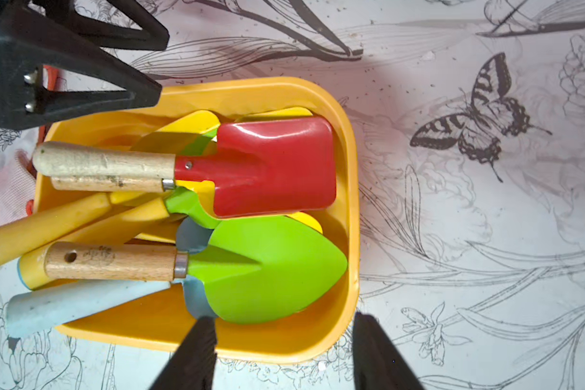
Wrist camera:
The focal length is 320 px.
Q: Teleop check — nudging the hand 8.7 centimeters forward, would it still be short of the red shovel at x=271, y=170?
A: Yes.
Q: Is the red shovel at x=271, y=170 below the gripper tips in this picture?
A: No.
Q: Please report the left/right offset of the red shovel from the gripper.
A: 1.0 centimeters to the left.
